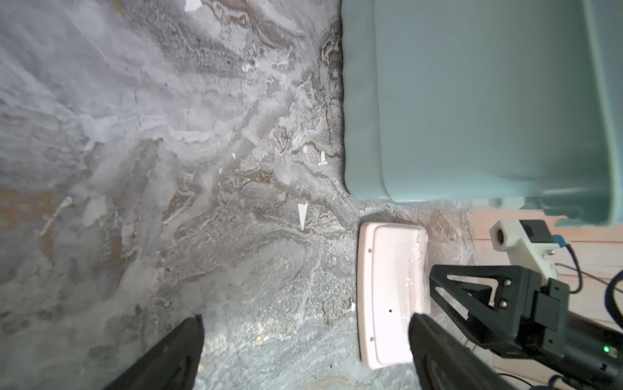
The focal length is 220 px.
deeper object, the spot at pixel (516,35) vs the spot at pixel (455,226) ... the spot at pixel (455,226)
viewer distance to the spot at pixel (414,341) ... 3.6 inches
spatial distance the spot at pixel (455,226) to the spot at pixel (516,35) ... 14.8 inches
farther item, the spot at pixel (274,128) vs the spot at pixel (61,116) ... the spot at pixel (274,128)
direct distance the spot at pixel (274,128)–the spot at pixel (61,116) ... 3.9 inches
